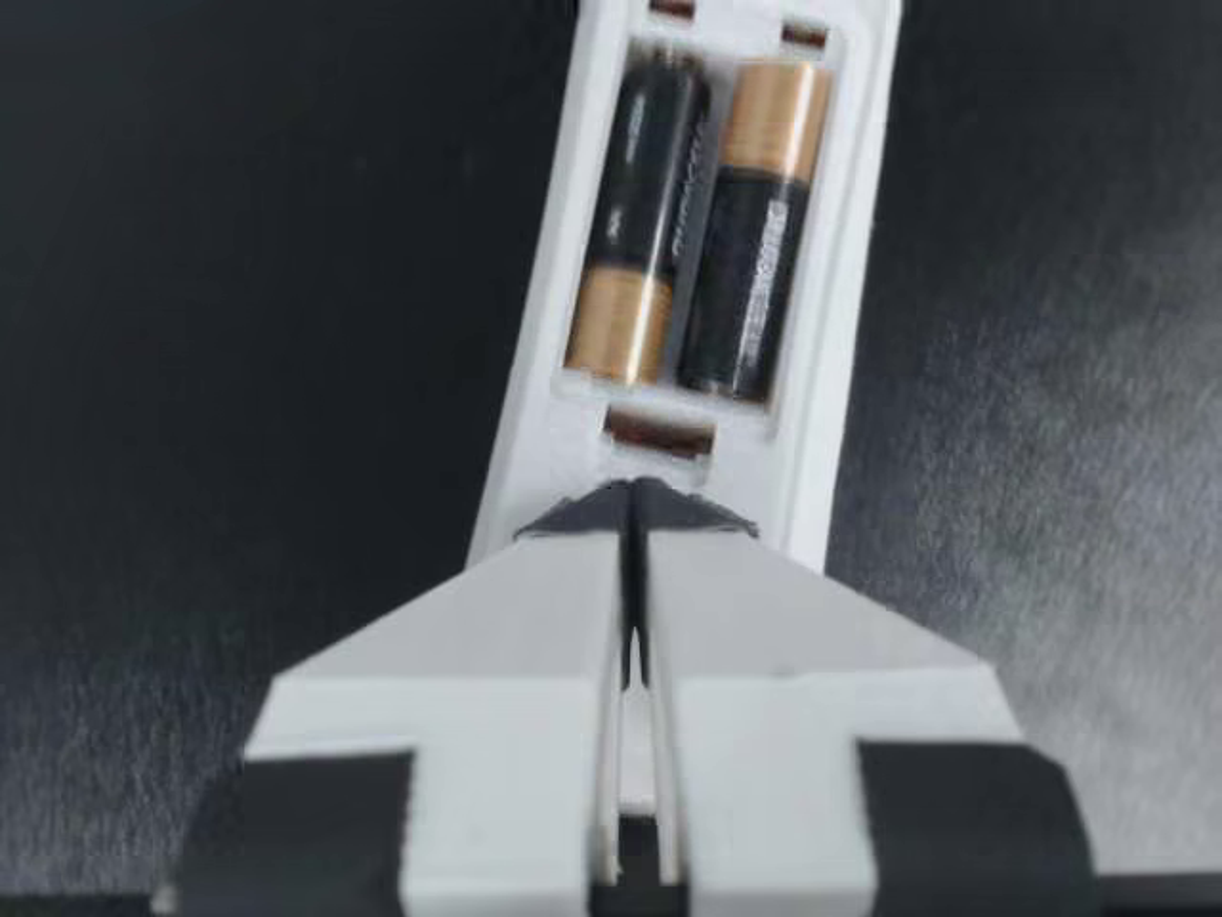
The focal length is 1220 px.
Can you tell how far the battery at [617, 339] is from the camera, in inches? 7.5 in
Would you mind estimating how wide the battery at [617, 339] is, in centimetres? 1.4 cm
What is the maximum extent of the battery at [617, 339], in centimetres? 5.2 cm
